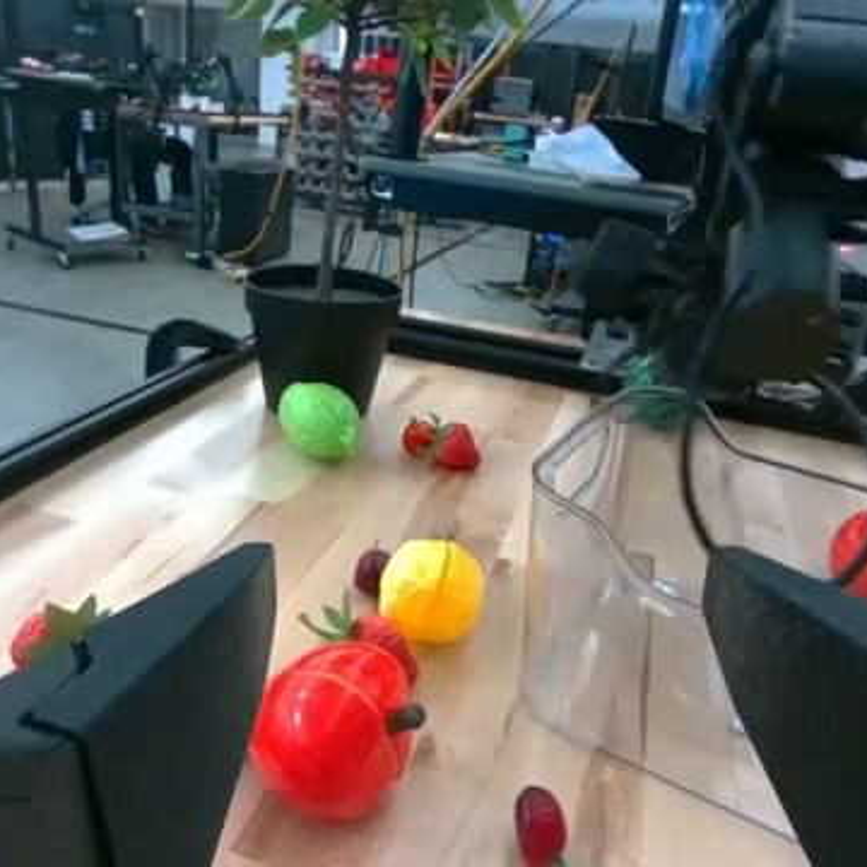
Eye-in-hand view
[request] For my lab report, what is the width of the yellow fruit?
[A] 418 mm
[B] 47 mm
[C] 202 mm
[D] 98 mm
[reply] [B] 47 mm
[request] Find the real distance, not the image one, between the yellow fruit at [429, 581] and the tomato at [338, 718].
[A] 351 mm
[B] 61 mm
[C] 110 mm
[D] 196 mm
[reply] [C] 110 mm
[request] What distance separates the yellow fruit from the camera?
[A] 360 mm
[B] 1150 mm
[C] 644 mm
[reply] [A] 360 mm
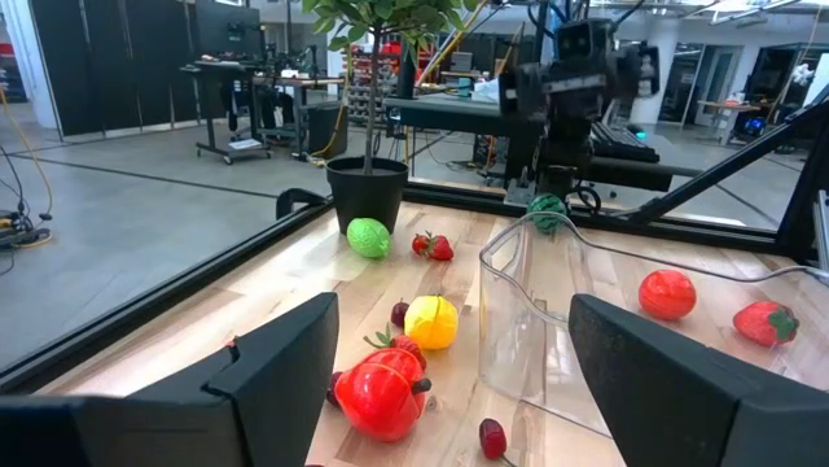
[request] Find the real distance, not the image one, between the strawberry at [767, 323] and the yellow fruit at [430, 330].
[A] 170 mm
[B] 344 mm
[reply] [B] 344 mm
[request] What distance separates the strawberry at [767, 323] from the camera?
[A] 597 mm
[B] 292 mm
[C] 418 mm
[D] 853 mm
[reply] [C] 418 mm
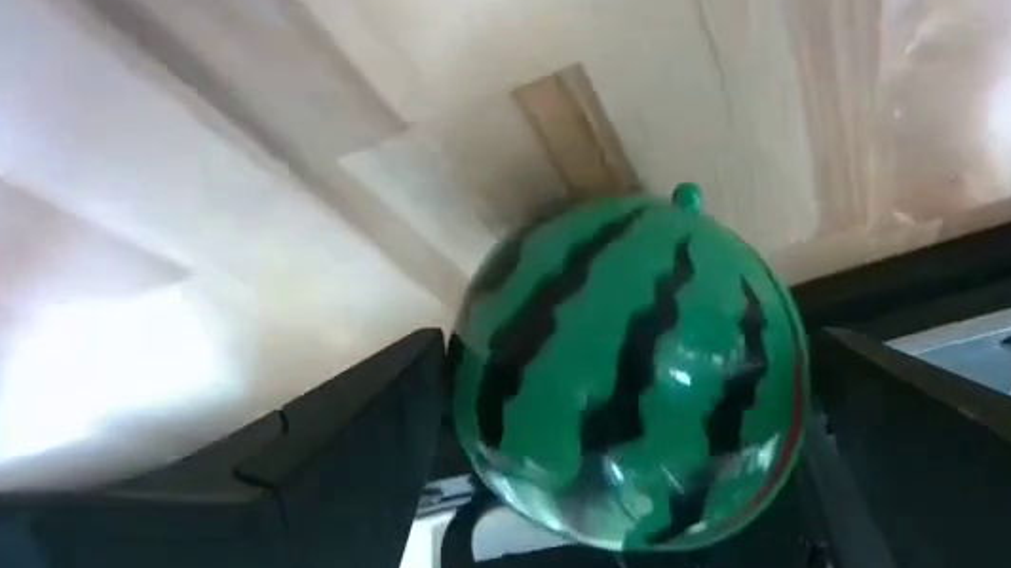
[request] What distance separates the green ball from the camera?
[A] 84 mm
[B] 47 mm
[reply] [A] 84 mm
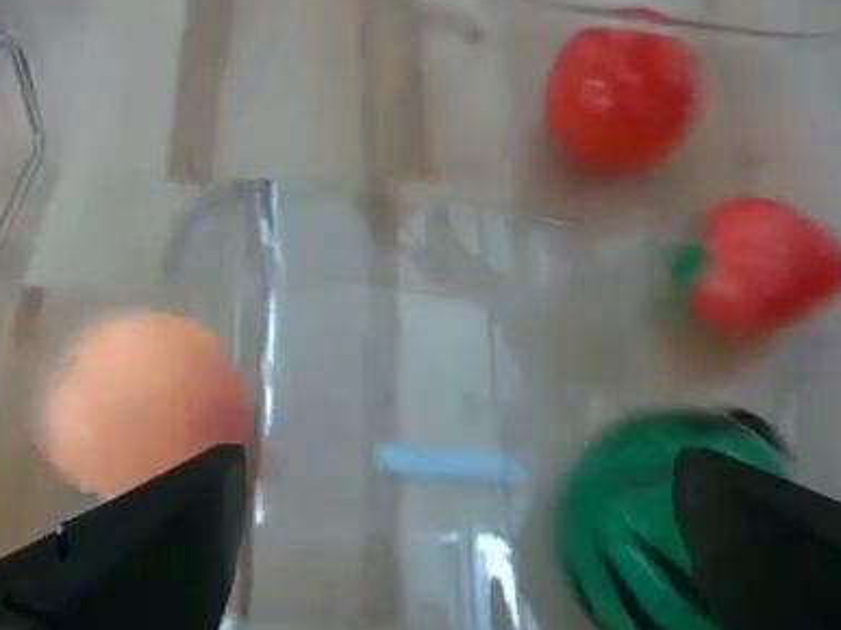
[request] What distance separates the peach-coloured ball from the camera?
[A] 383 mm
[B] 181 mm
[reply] [B] 181 mm
